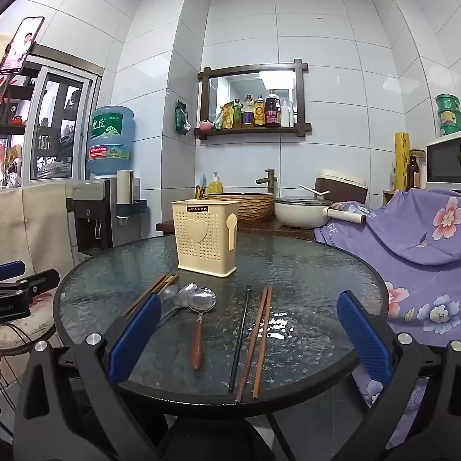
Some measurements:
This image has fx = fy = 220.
**Question:** The cream perforated utensil holder seen at (205,225) less wide than 20 cm?
A: Yes
B: No
**Answer:** A: Yes

